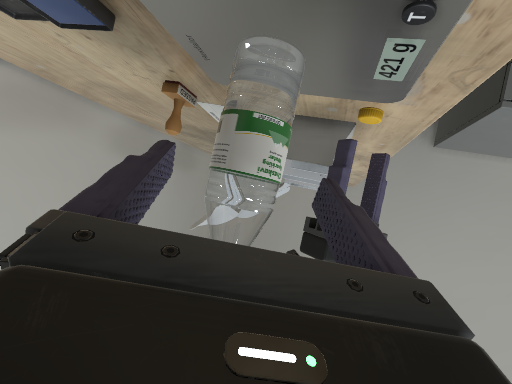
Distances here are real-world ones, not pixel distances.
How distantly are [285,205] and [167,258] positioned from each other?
1491 mm

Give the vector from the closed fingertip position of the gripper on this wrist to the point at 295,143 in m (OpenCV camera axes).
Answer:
(0.071, -0.070, 0.256)

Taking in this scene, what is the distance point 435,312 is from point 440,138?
1.492 m

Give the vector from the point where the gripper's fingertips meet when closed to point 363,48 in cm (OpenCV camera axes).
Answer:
(8.7, -9.7, 1.6)

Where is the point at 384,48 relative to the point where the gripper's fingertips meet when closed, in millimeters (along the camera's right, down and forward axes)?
(100, -94, 10)

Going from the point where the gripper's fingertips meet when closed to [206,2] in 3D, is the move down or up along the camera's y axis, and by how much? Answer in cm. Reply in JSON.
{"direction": "up", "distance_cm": 12.3}

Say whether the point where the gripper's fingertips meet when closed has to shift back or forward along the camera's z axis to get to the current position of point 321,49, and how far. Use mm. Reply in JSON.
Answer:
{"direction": "forward", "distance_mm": 29}

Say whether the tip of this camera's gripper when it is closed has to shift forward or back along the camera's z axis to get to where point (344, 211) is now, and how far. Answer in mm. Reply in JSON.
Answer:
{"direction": "back", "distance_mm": 41}

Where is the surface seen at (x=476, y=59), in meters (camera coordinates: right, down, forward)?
(0.176, -0.106, 0.212)

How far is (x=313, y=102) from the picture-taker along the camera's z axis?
14.79 inches

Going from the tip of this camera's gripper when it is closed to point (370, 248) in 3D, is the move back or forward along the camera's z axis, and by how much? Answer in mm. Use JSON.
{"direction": "back", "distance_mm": 70}

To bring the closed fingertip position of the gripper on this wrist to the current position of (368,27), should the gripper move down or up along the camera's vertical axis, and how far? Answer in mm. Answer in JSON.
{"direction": "up", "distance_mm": 99}

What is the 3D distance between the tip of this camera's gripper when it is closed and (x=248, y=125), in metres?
0.045

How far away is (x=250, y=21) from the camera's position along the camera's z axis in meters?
0.199

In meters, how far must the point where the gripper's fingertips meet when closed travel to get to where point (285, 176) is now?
0.547

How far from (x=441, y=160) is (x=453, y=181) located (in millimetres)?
119

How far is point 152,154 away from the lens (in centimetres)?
14.4

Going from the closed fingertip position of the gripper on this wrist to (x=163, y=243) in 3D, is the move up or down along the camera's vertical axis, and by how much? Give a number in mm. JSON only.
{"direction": "down", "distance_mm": 24}

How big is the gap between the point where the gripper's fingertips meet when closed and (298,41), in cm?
11.8

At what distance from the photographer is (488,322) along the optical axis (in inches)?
49.45
